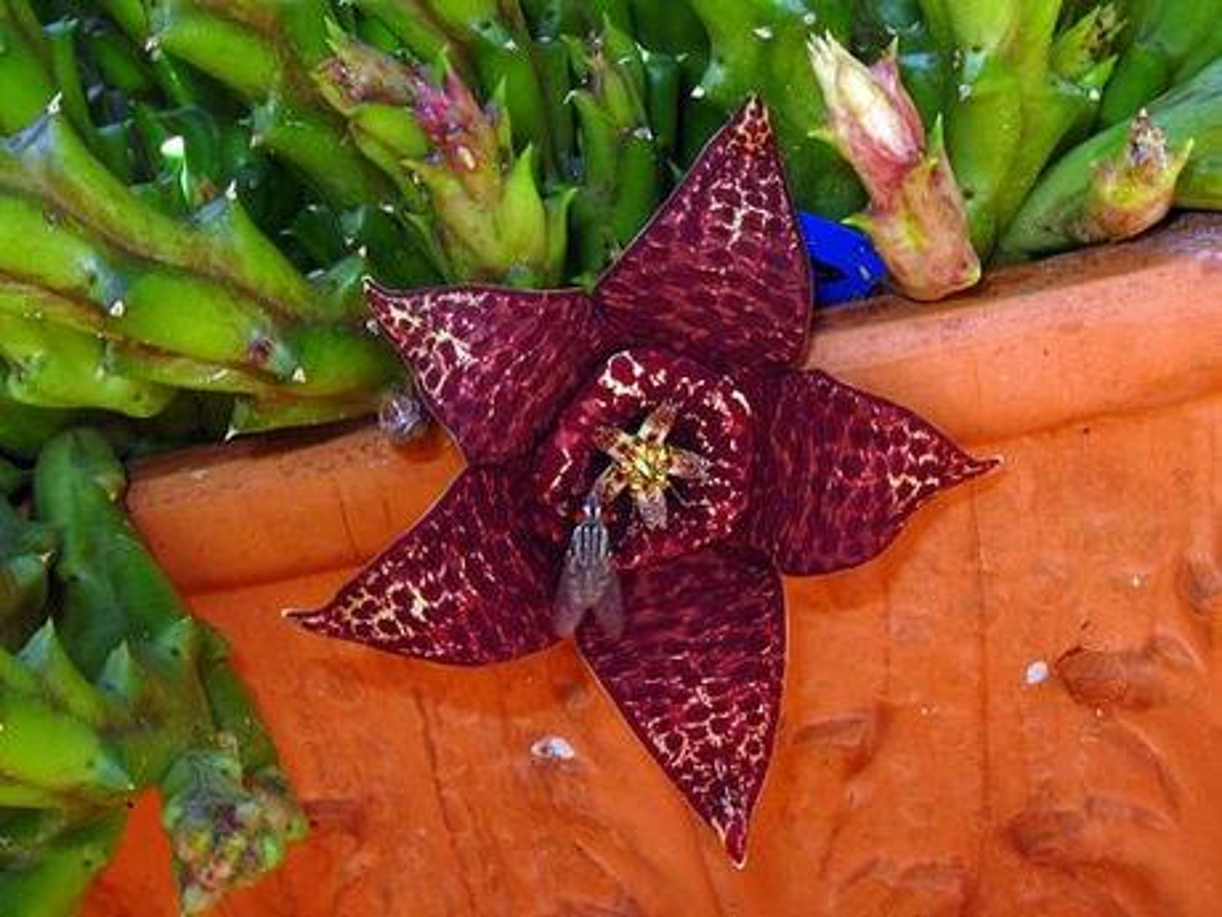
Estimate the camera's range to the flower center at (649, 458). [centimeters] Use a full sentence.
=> The range from the camera to the flower center at (649, 458) is 23.6 cm.
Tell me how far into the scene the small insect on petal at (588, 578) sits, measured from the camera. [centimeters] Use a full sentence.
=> Along the camera's viewing axis, the small insect on petal at (588, 578) is 23.5 cm out.
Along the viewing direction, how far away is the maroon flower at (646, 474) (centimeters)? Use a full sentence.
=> The camera is separated from the maroon flower at (646, 474) by 23.6 cm.
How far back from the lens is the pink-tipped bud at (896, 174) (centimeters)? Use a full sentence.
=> The camera depth at the pink-tipped bud at (896, 174) is 22.6 cm.
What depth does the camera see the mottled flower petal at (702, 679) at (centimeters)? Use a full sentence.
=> Looking through the camera, the mottled flower petal at (702, 679) is about 23.6 cm away.
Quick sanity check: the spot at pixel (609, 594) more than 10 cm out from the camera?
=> yes
